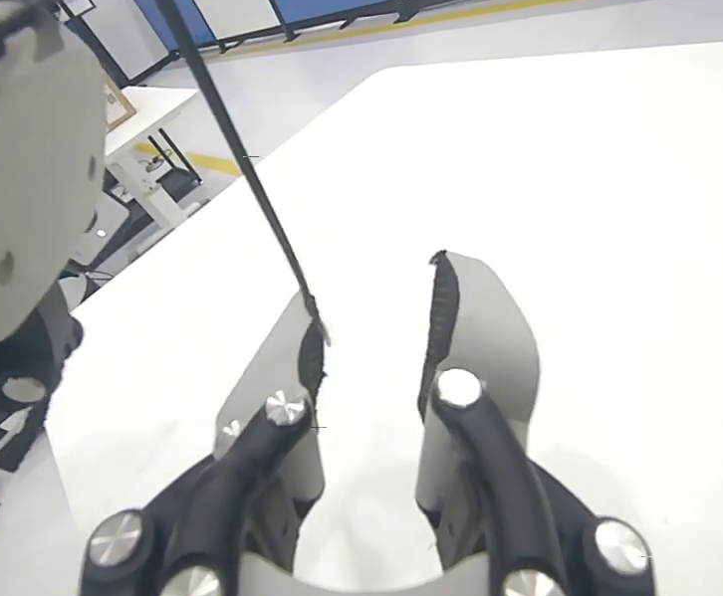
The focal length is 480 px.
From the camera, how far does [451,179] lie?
375 mm

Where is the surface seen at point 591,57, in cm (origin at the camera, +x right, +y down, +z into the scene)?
(22.1, -22.9, 41.5)

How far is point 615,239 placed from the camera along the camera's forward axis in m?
0.266

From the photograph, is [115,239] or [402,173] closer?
[402,173]

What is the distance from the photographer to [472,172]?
370mm

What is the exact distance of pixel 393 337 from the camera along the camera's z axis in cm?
28.7

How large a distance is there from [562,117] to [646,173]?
107mm

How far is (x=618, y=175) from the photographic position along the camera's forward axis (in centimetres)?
29.8

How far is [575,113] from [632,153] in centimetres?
8.0

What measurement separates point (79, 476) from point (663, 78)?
529mm

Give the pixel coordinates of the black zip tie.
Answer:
[211, 98]

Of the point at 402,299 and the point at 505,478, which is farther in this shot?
the point at 402,299

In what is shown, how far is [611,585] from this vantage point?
6.3 centimetres

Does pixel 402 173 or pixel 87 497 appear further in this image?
pixel 402 173

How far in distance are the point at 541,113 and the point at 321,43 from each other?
9.898 feet

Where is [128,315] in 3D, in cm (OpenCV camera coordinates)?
(-22.0, 1.6, 44.2)

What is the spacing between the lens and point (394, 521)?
209mm

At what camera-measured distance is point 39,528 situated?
1.172 metres
